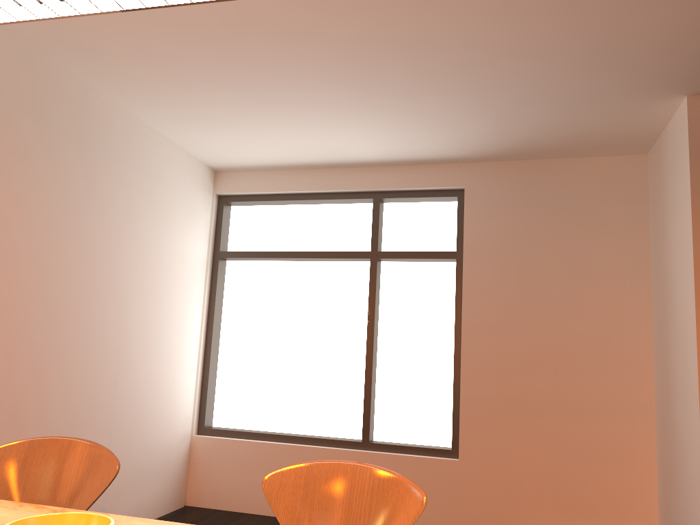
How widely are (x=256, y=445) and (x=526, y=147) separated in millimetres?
3295

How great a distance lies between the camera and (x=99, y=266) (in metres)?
4.08

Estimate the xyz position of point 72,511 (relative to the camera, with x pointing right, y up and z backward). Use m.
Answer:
(-0.66, -0.59, -1.44)

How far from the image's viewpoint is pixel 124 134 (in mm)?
4327

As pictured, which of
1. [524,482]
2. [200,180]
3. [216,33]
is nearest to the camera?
[216,33]

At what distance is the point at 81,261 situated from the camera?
3.91m

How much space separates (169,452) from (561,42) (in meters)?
4.14

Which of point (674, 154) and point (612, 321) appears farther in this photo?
point (612, 321)

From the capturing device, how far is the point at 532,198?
192 inches

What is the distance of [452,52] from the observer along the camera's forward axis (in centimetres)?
332

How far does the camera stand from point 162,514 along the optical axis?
4866 millimetres

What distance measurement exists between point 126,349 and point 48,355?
30.9 inches

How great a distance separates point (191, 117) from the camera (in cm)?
443

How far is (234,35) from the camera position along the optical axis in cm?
326

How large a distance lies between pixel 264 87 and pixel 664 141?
276cm

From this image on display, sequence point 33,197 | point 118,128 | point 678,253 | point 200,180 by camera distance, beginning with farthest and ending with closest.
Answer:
point 200,180, point 118,128, point 678,253, point 33,197

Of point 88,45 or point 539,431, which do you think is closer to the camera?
point 88,45

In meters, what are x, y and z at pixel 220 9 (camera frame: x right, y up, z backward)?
(-0.65, 1.26, -3.03)

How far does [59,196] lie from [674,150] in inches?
154

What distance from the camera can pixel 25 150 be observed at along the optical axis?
11.3 feet

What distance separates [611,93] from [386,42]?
149 cm

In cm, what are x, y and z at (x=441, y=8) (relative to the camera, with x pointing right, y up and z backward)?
(44, 122, -292)

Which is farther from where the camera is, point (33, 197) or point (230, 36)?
point (33, 197)
